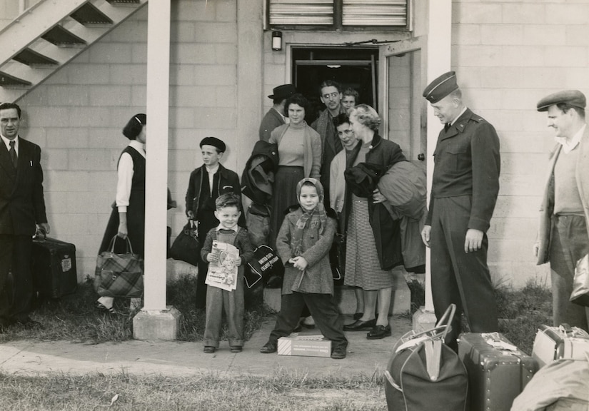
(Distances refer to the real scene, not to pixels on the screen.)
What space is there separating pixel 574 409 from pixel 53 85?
21.8 feet

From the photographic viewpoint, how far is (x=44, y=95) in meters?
8.16

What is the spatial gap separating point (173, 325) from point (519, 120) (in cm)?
428

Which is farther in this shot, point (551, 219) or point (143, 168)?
point (143, 168)

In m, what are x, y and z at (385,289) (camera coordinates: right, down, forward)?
(0.80, 0.74, 6.58)

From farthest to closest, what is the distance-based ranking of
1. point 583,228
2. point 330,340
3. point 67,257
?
point 67,257 → point 330,340 → point 583,228

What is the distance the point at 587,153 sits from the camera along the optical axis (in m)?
4.41

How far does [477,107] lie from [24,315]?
501cm

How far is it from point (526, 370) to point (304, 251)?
2.56 metres

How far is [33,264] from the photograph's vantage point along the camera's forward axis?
720cm

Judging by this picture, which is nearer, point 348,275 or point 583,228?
point 583,228

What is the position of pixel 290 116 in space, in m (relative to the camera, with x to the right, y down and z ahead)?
(-0.03, -0.81, 6.80)

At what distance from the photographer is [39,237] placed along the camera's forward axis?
7.55 metres

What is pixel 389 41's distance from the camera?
26.9ft

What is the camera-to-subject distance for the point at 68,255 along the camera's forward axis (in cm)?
732

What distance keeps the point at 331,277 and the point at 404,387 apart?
7.56 feet

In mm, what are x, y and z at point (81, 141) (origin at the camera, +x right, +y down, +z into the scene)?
(-2331, -700, 8188)

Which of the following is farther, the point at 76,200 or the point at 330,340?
the point at 76,200

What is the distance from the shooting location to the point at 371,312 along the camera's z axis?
22.2 ft

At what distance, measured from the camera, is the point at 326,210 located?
21.0 feet

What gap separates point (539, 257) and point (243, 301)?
7.93 ft

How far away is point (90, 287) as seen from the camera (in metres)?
8.05

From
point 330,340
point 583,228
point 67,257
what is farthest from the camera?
point 67,257
